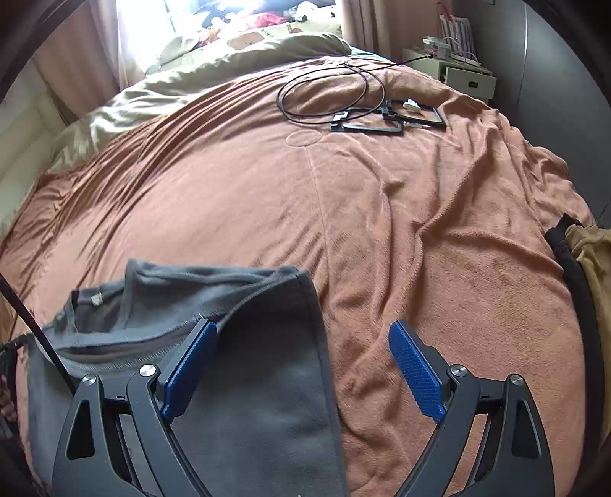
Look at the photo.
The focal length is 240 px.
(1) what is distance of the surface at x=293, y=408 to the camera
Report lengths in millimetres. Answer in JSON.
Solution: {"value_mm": 141}
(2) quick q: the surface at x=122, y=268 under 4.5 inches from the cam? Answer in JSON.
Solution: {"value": false}
